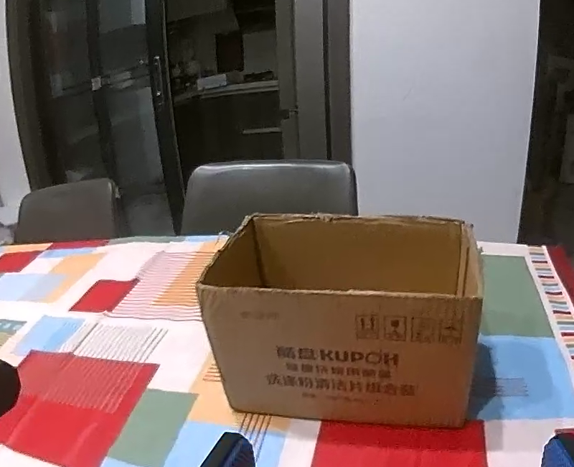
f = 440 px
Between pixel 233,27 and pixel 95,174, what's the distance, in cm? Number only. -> 235.9
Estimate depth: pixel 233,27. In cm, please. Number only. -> 369.0
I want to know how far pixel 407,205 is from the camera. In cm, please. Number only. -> 150.0
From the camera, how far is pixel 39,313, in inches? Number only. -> 26.8
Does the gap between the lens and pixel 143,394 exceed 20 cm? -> Yes
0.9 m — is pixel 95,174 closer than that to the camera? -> No
